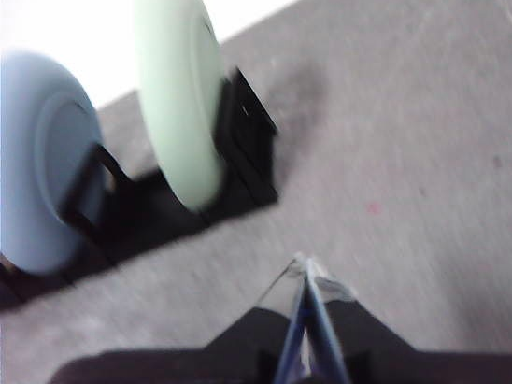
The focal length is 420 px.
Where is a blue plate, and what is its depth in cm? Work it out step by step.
Position in the image: (42, 162)
Edge pixels: (51, 60), (51, 273)
Size in pixels = 273 - 60 = 213 px
Actual size: about 19.5 cm
Distance from the camera = focal length * actual size / size in pixels = 420 * 19.5 / 213 = 38.5 cm
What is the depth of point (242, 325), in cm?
8.8
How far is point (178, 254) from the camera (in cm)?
38.6
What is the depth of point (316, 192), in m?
0.357
